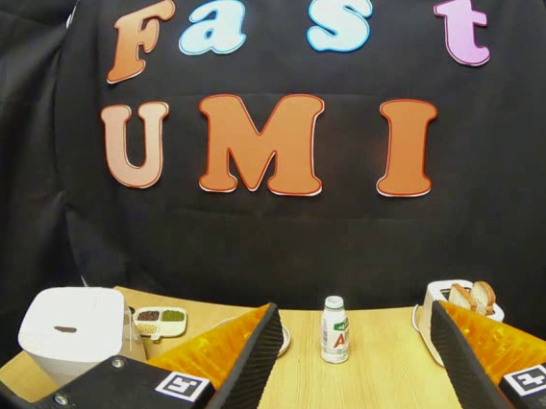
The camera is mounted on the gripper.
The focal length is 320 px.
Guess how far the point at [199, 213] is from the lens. It's 92.9 cm away.
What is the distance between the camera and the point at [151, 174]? 93.6 cm or so.
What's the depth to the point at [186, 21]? About 80.2 cm from the camera.
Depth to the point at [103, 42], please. The depth is 88.1 cm.
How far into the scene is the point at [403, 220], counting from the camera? Roughly 80.3 cm from the viewpoint.
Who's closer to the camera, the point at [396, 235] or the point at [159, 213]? The nearer one is the point at [396, 235].
